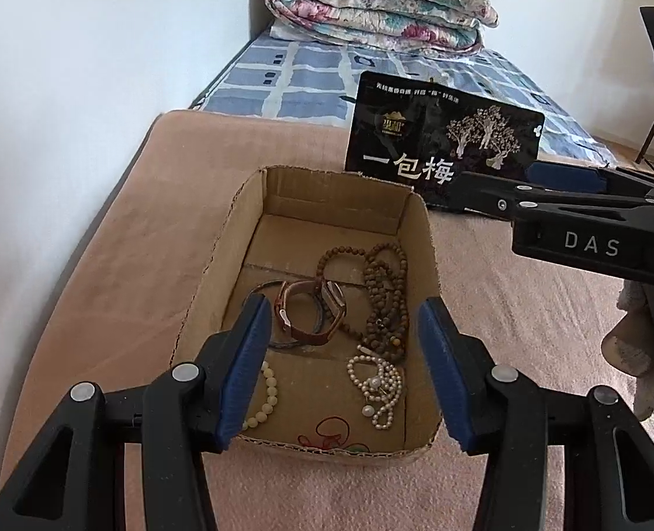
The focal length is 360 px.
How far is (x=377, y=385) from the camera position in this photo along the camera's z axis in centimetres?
26.1

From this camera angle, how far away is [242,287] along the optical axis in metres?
0.324

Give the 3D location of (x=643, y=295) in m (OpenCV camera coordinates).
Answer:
(0.145, 0.021, 0.119)

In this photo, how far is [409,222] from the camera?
1.185 feet

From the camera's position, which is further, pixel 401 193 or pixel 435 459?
pixel 401 193

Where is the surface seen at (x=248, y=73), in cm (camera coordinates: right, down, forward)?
(-18.9, -43.8, 73.7)

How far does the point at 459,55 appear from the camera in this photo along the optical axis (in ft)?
3.242

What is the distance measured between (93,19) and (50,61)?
0.083 meters

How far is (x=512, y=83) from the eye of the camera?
38.39 inches

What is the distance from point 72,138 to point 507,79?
122.9cm

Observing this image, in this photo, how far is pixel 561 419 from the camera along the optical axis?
6.6cm

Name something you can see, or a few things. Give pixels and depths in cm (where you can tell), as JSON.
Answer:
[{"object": "open cardboard box", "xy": [224, 253], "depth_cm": 29.2}, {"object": "brown-strapped watch", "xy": [309, 317], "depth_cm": 31.1}, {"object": "red cord", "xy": [329, 434]}, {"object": "dark bangle", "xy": [283, 345]}, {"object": "black snack pouch", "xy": [435, 148], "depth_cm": 39.0}, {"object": "pink blanket", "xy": [516, 311], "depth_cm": 33.8}]

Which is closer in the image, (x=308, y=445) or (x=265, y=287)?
(x=308, y=445)

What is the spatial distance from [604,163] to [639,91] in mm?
1561

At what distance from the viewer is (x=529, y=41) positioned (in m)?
1.279

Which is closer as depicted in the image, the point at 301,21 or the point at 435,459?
the point at 435,459

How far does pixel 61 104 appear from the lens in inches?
10.10

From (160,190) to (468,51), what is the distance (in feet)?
3.519
